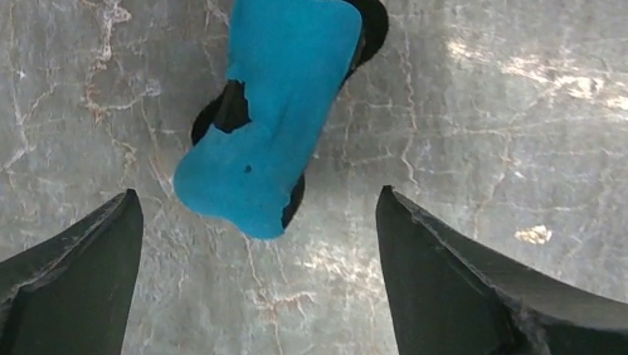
How much further from the camera does pixel (497,228) appear to be than pixel (125,242) in mm? Just the number.
52
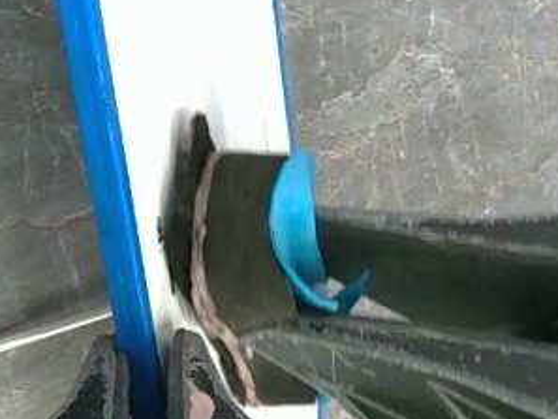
How much further from the camera does pixel (356,2) appear to be than pixel (155,391) in mm? Just the number.
275
